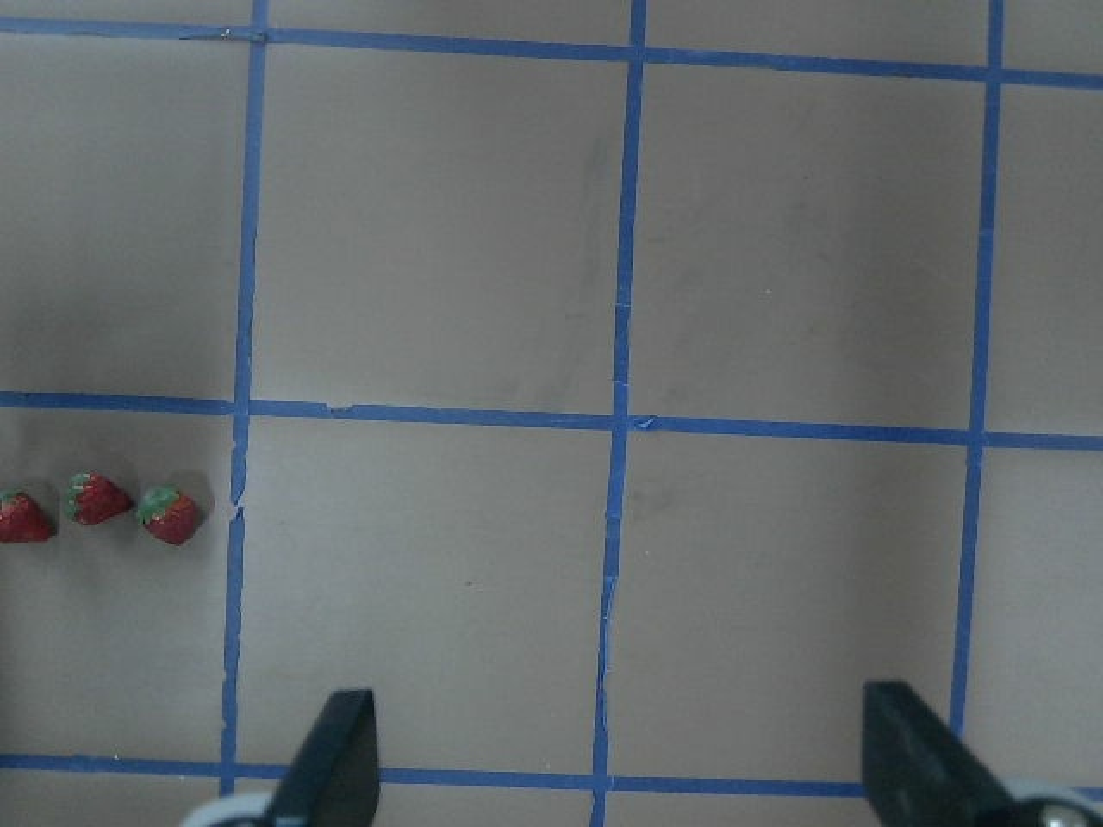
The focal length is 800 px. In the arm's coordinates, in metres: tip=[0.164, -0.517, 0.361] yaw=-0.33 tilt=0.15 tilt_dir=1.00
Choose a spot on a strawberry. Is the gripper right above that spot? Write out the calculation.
Strawberry: at (93, 498)
Going straight down, the gripper lands at: (560, 526)
Offset right in the picture ≈ -0.285 m
Offset up in the picture ≈ 0.025 m
Picture right, in the arm's axes = (cos(yaw), sin(yaw)) = (cos(-0.33), sin(-0.33)) = (0.946, -0.324)
Picture up, in the arm's axes = (-sin(yaw), cos(yaw)) = (0.324, 0.946)
Move = offset right * picture right + offset up * picture up = -0.285 * (0.946, -0.324) + 0.025 * (0.324, 0.946) = (-0.262, 0.116) m
Target = tip + move = (0.164, -0.517) + (-0.262, 0.116) = (-0.098, -0.401) m
Length of the move = sqrt((-0.262)^2 + 0.116^2) = 0.287 m
Lined up (within 0.02 m)? 0.287 >= 0.02, so no
